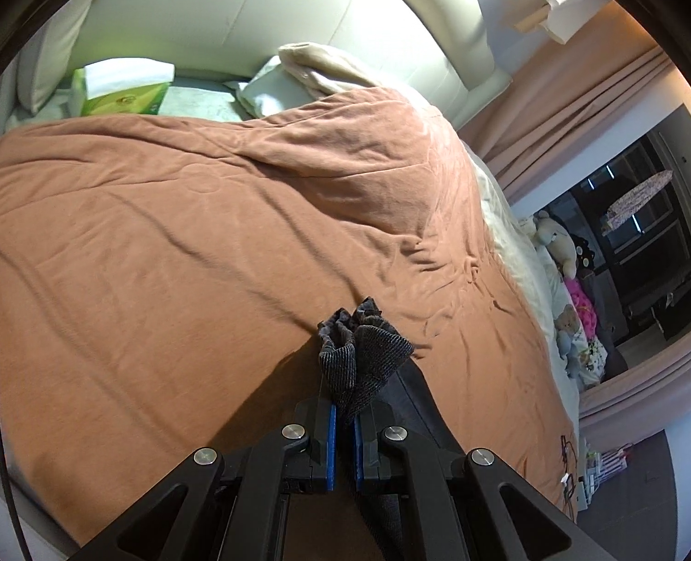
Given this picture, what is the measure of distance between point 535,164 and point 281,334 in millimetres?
1504

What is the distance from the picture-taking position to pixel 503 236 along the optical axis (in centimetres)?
88.1

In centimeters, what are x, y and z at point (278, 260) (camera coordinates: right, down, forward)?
(-7.0, -2.2, 29.4)

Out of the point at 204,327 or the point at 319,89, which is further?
the point at 319,89

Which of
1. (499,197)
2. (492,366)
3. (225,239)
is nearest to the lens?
(225,239)

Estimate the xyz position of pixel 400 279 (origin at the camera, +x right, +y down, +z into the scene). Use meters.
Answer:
(0.083, -0.003, 0.426)

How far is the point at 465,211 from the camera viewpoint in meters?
0.667

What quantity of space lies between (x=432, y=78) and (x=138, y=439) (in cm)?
118.5

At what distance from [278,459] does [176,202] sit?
268 mm

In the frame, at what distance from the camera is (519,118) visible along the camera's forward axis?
109.0cm

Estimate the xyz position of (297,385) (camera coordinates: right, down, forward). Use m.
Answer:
(-0.041, 0.091, 0.232)

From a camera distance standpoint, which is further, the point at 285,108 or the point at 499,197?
the point at 499,197

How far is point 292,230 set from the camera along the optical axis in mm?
328

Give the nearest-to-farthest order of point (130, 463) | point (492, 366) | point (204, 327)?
point (130, 463) → point (204, 327) → point (492, 366)

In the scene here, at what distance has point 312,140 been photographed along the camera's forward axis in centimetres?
35.9

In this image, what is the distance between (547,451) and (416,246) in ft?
2.189

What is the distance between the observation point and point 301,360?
0.249 metres

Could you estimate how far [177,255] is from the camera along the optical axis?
21.9 cm

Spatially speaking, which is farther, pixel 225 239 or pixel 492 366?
pixel 492 366

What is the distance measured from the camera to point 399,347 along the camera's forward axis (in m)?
0.103

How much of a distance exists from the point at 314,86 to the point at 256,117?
0.375 ft

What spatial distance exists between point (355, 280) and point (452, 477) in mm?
304

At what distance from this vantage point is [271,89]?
39.8 centimetres
